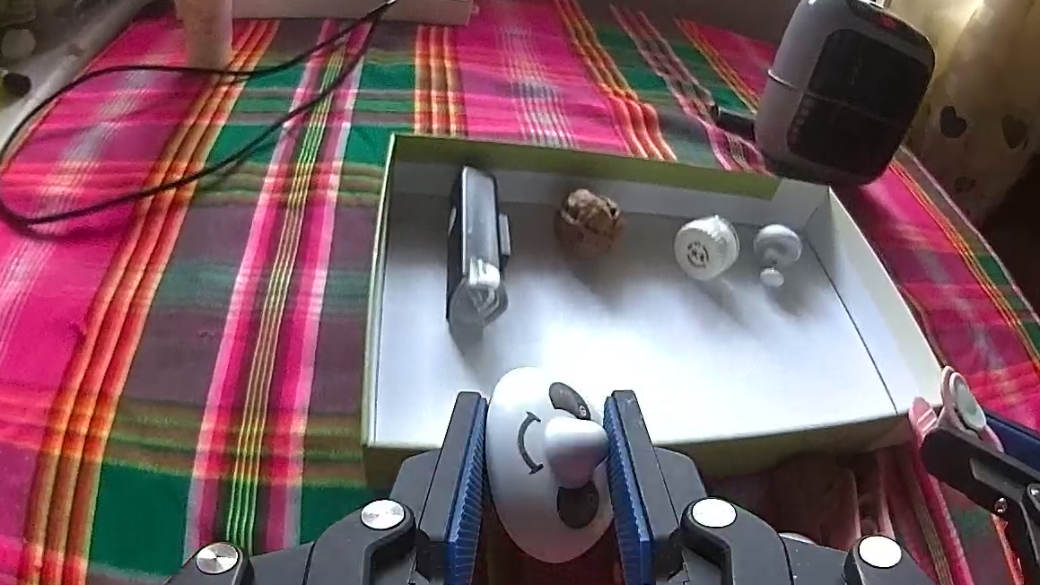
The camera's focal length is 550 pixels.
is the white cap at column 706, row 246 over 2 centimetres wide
Yes

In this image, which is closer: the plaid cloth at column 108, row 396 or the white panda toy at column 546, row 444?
Pretty sure it's the white panda toy.

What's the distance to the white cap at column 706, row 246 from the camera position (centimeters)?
About 24.5 centimetres.

